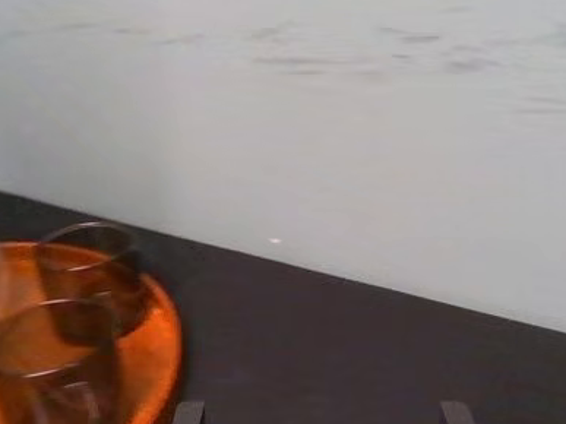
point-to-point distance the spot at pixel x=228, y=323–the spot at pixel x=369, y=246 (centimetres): 12.4
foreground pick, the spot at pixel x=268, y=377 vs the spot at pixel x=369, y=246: spot at pixel x=268, y=377
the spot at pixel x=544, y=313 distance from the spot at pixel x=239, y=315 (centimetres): 21.6
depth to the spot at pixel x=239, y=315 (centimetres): 41.7
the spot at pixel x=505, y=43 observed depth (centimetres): 34.6
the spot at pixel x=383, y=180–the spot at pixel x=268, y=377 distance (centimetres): 16.5
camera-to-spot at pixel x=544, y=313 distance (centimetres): 39.1
